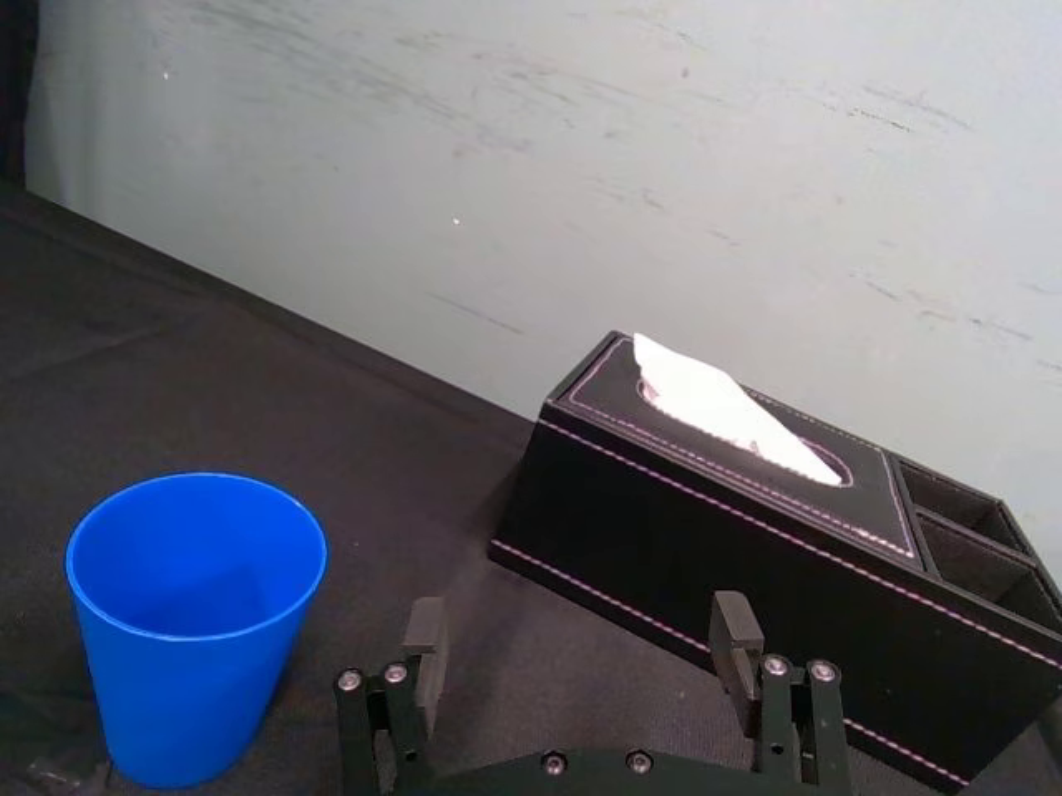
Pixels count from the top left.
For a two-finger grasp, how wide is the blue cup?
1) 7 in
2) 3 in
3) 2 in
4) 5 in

3

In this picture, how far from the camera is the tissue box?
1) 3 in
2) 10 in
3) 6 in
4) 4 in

2

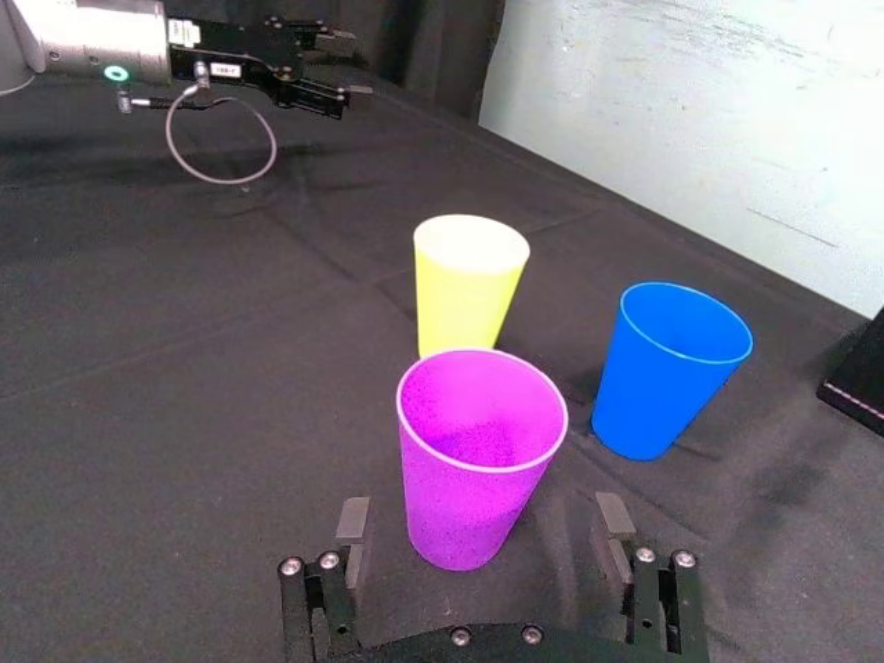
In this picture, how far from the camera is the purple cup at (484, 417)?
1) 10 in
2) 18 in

1

